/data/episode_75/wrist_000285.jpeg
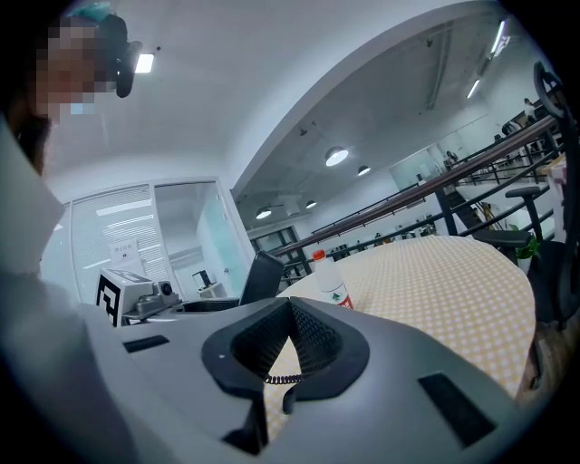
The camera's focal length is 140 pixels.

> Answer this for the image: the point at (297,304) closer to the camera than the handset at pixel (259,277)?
Yes.
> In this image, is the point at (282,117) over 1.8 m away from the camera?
No.
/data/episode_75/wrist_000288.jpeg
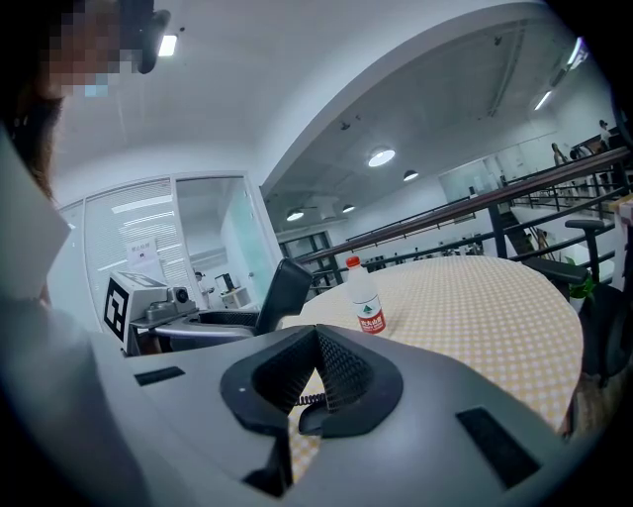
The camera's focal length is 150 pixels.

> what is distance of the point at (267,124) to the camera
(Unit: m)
Around 1.61 m.
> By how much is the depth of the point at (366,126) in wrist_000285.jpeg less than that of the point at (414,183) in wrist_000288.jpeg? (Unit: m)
1.75 m.
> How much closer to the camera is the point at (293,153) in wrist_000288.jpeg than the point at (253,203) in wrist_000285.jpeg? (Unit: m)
3.51 m.
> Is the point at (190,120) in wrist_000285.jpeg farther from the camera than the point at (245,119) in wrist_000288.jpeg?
No.
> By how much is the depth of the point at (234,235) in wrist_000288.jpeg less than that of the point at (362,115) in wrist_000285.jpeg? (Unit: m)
0.87 m.
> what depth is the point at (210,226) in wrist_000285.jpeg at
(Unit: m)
Around 1.90 m.
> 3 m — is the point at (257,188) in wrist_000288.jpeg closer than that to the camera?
Yes.
